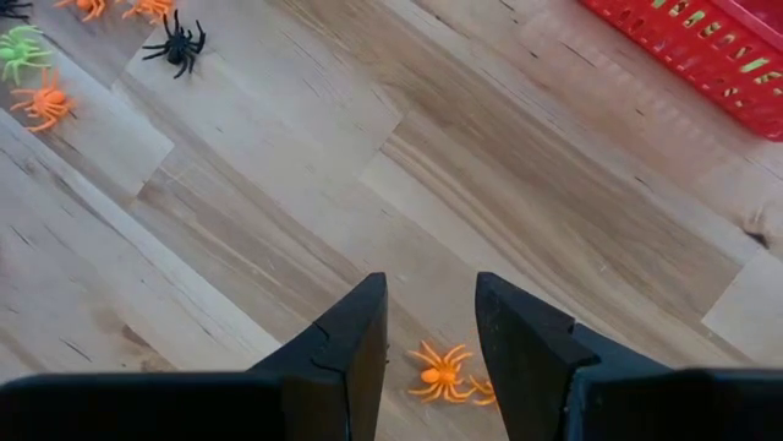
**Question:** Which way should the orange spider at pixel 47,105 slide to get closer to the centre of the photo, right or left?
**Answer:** right

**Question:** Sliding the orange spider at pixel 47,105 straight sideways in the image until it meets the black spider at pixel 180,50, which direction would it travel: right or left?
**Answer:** right

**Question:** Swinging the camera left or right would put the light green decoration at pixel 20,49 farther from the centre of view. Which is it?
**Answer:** right

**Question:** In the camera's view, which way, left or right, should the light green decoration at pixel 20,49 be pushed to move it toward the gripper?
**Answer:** right

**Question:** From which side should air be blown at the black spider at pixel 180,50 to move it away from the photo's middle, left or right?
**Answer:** right

